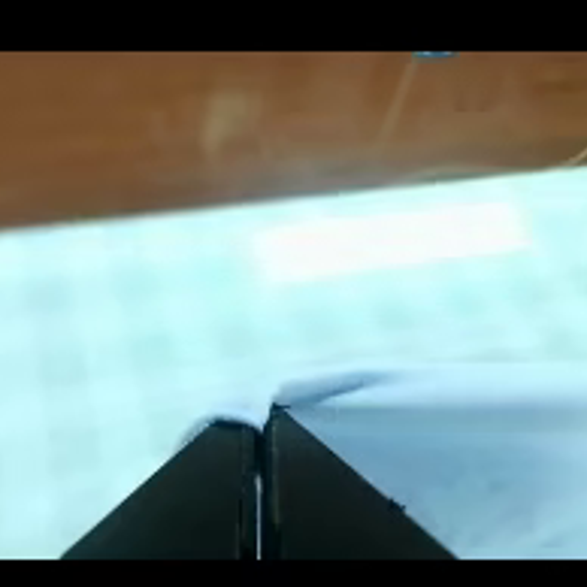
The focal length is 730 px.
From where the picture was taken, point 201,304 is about 63.8cm away.
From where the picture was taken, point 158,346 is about 60.7cm away.
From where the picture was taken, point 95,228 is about 65.8cm away.
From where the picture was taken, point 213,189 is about 70.6cm away.
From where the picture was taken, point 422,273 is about 71.0cm away.
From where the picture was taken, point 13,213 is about 64.5cm away.
